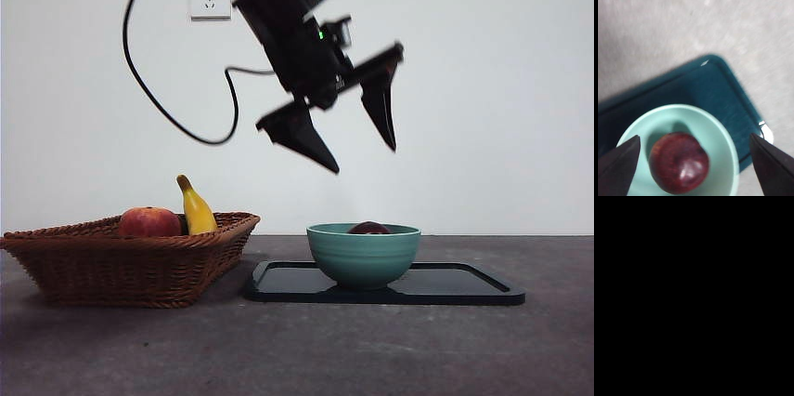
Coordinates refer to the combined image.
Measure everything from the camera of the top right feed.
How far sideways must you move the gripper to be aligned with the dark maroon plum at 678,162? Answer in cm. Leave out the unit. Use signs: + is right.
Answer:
-1.7
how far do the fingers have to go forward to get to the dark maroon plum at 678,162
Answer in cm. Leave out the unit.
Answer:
4.9
